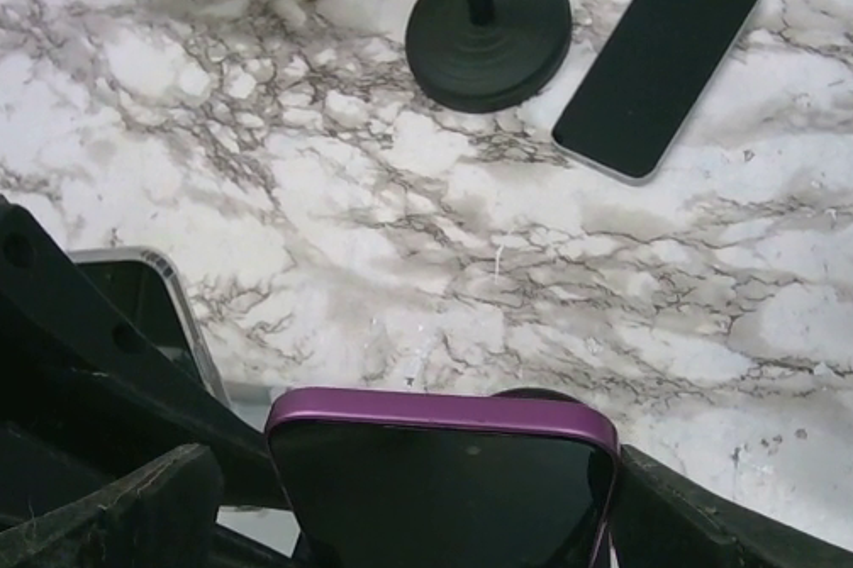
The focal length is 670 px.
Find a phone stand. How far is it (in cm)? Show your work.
Pixel: (489, 26)
Opposite edges: (406, 38), (568, 38)
Span in pixels = 568 - 406 = 162 px
Physical span: about 10.9 cm
Depth = focal length * physical span / span in pixels = 670 * 10.9 / 162 = 45.1 cm
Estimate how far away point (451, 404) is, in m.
0.129
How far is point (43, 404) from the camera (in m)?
0.172
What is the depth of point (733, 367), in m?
0.373
